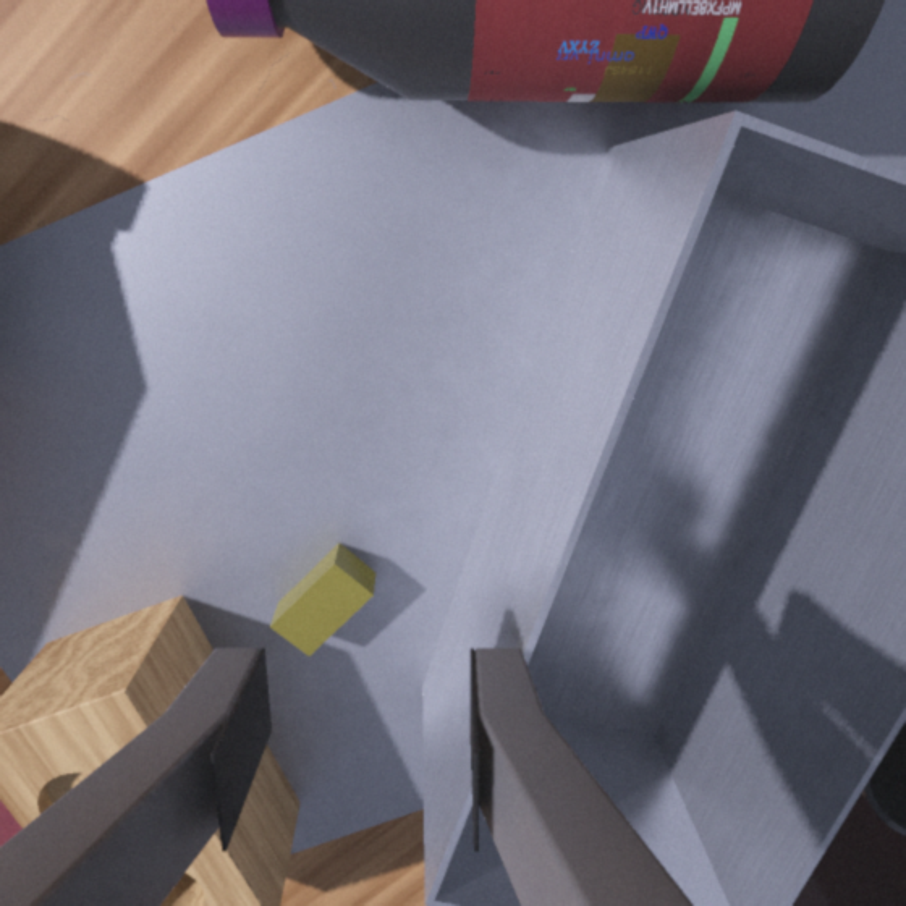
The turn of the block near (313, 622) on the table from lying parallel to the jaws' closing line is 45°.
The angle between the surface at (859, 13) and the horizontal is 30°.
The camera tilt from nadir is 20°.
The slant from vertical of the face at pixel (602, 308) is 0°.
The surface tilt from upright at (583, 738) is 0°.
